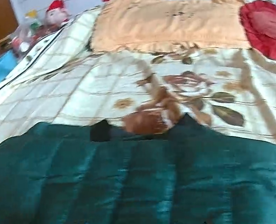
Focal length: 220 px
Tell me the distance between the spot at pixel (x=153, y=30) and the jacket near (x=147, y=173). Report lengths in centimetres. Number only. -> 77.0
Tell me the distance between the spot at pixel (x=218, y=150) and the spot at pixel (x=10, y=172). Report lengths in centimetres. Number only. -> 25.7
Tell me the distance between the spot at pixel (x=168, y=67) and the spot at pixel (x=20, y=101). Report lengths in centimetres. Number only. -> 45.7
